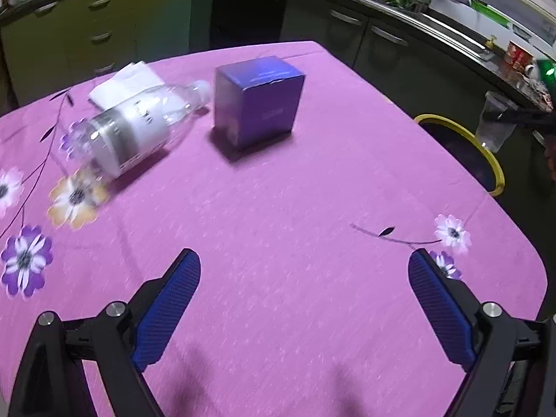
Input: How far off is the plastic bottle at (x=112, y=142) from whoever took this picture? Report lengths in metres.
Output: 0.191 m.
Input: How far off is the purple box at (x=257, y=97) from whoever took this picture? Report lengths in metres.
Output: 0.246 m.
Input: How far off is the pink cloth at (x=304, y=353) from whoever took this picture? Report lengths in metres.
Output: 0.161 m.
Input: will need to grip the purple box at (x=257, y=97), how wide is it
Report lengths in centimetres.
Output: 8.8 cm.
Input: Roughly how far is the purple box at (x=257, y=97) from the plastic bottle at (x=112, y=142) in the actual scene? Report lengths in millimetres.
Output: 137 mm.
